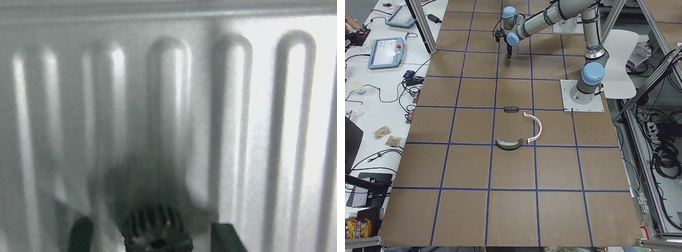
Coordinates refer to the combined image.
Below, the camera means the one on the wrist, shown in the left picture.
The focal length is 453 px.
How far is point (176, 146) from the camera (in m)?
0.15
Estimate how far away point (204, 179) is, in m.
0.15
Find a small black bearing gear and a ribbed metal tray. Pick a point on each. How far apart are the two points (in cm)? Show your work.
Small black bearing gear: at (158, 241), depth ≈ 14.6 cm
Ribbed metal tray: at (0, 97), depth ≈ 13.8 cm
Offset across the image ≈ 6.7 cm
Depth offset = 14.6 - 13.8 = 0.8 cm
Straight-line distance = sqrt(offset across the image^2 + depth offset^2) = sqrt(6.7^2 + 0.8^2) = 6.7 cm
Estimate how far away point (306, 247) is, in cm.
16.3
